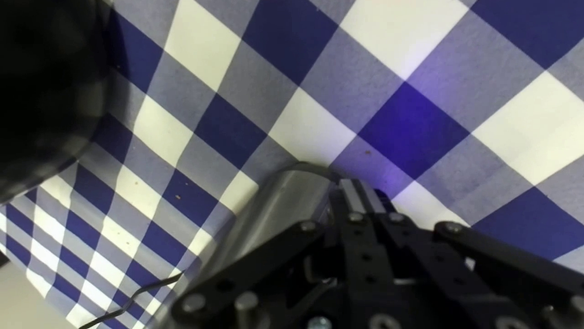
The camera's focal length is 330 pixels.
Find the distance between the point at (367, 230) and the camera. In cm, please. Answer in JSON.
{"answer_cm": 12.1}
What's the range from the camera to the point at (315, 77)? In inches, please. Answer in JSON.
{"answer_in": 7.6}
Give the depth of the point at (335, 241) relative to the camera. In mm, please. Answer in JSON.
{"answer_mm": 123}
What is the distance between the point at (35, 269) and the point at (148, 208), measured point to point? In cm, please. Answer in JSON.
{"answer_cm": 31.6}
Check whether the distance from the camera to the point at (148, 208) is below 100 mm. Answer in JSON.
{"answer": false}
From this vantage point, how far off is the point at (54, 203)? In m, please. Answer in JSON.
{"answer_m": 0.373}
